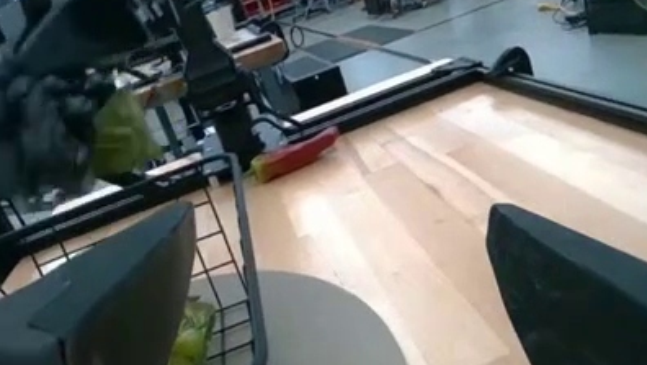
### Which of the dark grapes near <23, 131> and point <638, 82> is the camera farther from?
Point <638, 82>

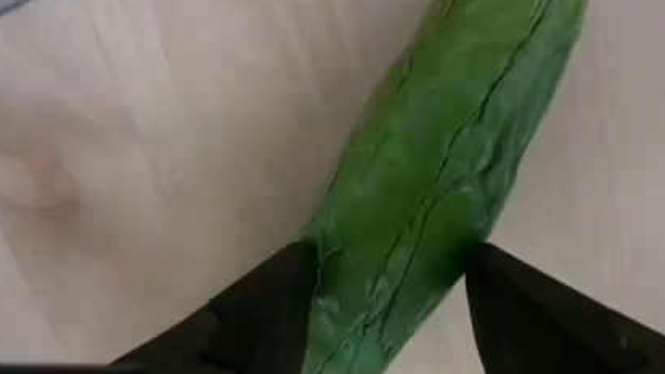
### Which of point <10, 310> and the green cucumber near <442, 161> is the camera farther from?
Point <10, 310>

